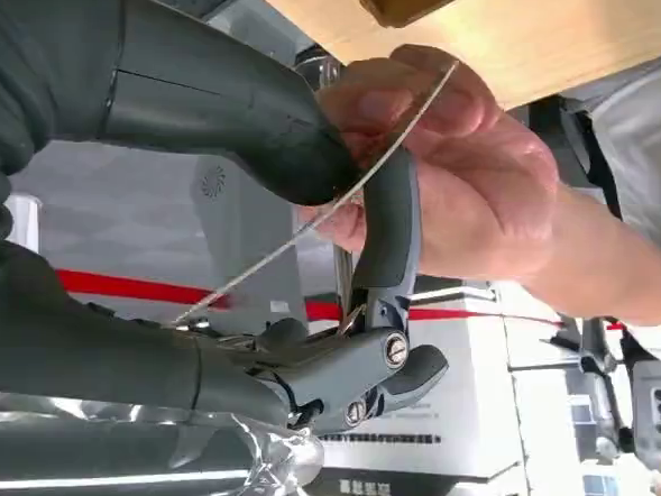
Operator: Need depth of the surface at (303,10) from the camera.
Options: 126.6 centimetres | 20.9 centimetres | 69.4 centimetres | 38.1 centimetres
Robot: 38.1 centimetres
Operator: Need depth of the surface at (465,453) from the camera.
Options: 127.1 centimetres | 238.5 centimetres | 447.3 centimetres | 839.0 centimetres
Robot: 447.3 centimetres
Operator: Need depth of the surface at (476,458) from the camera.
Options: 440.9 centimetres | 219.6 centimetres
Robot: 440.9 centimetres
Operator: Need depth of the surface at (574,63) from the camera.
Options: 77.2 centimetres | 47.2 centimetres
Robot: 47.2 centimetres
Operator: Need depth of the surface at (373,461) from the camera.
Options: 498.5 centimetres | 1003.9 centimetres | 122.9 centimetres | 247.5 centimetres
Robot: 498.5 centimetres
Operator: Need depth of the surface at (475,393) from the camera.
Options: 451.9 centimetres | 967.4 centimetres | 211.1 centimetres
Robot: 451.9 centimetres
